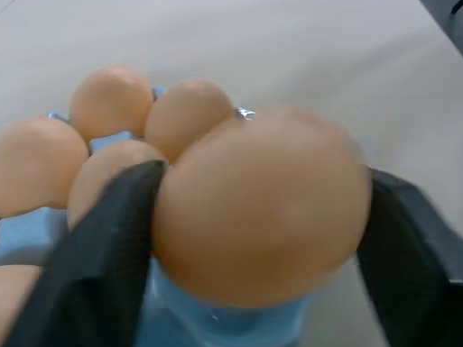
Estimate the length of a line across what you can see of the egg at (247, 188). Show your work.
True size ≈ 4.2 cm
Edge pixels: (213, 130), (308, 291)
Size in pixels = √((308 − 213)² + (291 − 130)²) = 187 px
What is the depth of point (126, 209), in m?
0.072
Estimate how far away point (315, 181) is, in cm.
7.4
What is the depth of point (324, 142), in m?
0.079
